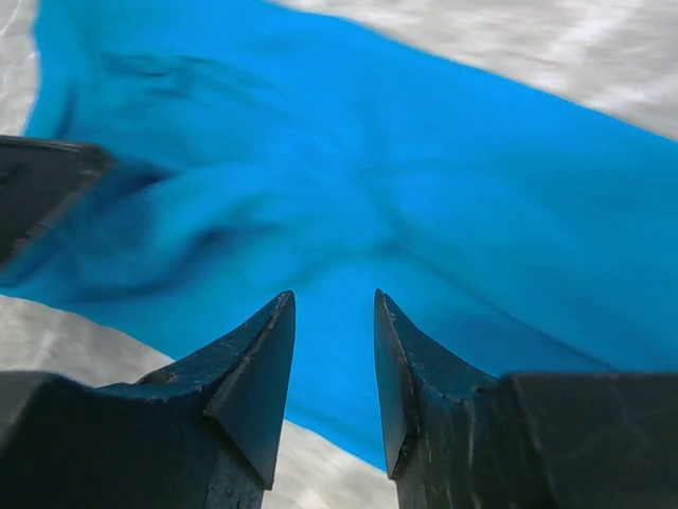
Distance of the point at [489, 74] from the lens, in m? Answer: 0.195 metres
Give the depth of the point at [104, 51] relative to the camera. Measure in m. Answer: 0.248 metres
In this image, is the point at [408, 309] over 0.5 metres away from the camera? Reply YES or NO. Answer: NO
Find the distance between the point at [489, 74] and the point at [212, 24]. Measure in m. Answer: 0.152 metres
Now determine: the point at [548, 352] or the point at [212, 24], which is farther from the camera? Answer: the point at [212, 24]
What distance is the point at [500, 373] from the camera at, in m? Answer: 0.201 metres
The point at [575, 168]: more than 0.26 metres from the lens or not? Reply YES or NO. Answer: NO
